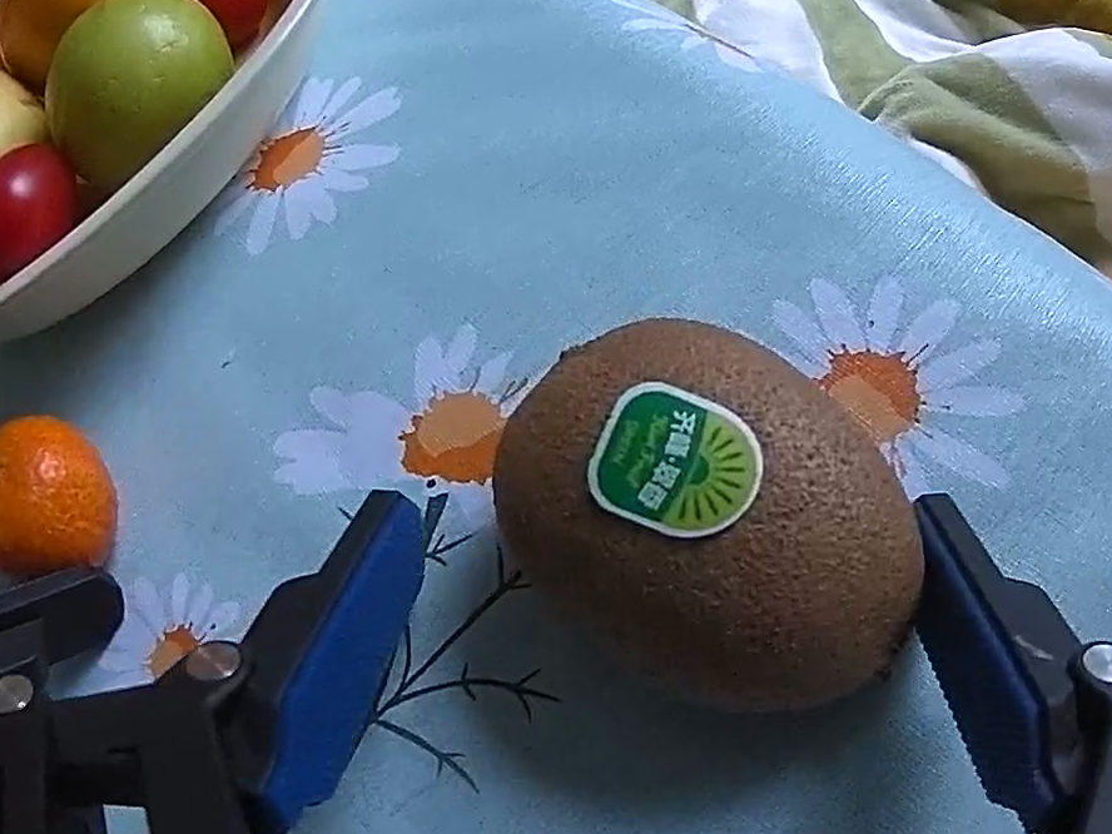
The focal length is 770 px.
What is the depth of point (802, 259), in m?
0.153
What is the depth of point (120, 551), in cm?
12.8
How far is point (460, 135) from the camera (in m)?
0.181
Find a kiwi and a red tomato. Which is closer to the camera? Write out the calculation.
Kiwi: at (684, 490), depth ≈ 9.2 cm
Red tomato: at (15, 213), depth ≈ 12.3 cm
Comparison: 9.2 < 12.3
Closer: kiwi
